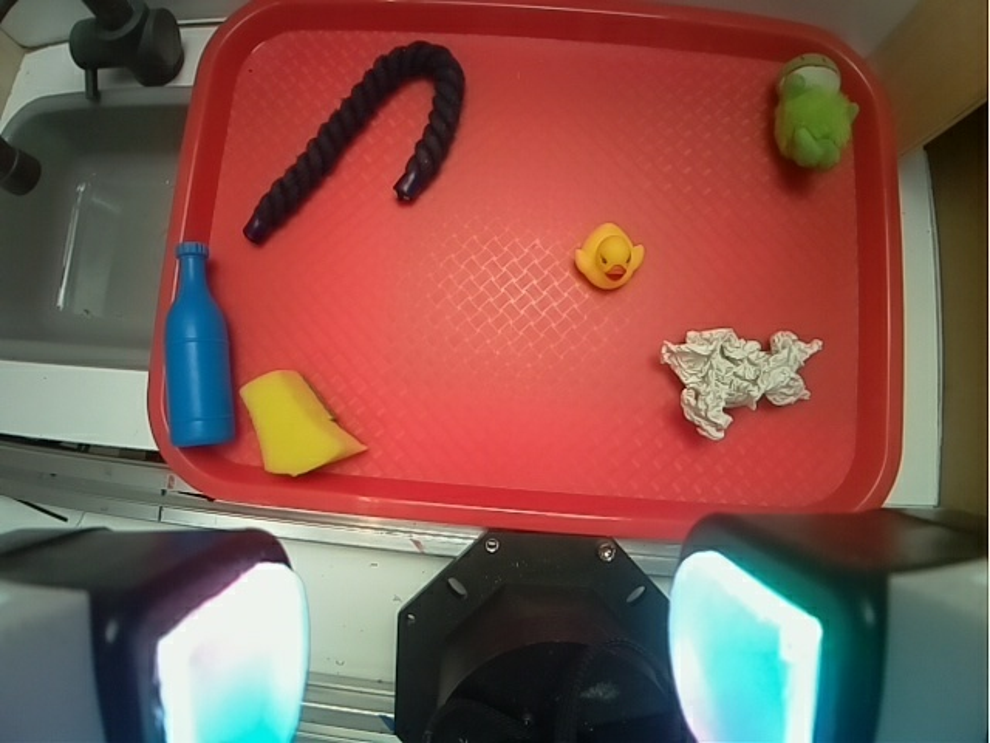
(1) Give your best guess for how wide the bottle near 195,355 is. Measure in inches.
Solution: About 1.3 inches across.
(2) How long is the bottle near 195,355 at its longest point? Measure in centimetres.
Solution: Maybe 11.1 centimetres.
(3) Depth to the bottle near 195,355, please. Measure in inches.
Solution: It's roughly 10.5 inches from the lens.
